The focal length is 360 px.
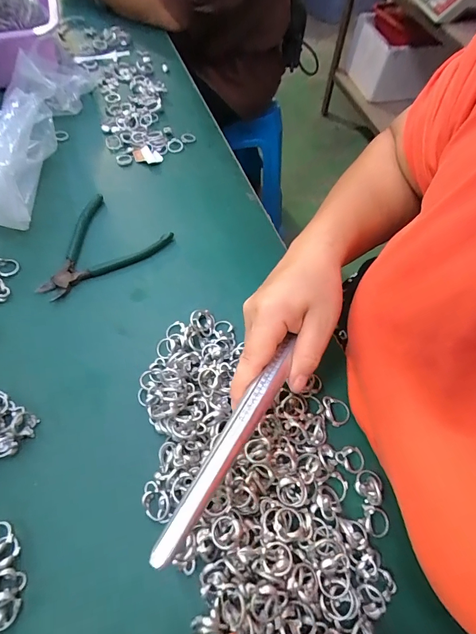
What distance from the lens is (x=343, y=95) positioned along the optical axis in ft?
4.914

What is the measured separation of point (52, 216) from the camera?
17.33 inches

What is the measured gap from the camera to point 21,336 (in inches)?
13.86

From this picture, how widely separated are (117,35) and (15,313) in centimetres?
54.2

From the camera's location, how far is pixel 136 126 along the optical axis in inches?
20.13

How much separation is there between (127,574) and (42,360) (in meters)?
0.197

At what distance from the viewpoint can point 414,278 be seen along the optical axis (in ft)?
0.731

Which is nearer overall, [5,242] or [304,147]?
[5,242]

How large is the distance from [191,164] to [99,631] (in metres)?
0.494

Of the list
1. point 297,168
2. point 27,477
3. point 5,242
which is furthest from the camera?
point 297,168

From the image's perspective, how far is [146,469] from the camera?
0.298 meters

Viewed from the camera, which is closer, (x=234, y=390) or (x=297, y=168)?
(x=234, y=390)

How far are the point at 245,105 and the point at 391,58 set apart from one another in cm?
65.2

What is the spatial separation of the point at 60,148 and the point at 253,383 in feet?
1.534

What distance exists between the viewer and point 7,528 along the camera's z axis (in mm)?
270

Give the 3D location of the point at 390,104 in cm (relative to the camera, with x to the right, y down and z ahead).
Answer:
(53.7, -74.9, 125.5)

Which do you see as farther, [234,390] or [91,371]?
[91,371]

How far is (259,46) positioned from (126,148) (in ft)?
1.596

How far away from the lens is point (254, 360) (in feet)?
0.824

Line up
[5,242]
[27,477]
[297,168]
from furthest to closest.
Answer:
[297,168]
[5,242]
[27,477]

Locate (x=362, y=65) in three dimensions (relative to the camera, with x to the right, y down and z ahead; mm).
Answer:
(464, -939, 1329)

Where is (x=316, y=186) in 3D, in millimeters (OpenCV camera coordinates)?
(356, -593, 1618)

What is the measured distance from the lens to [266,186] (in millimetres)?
1146
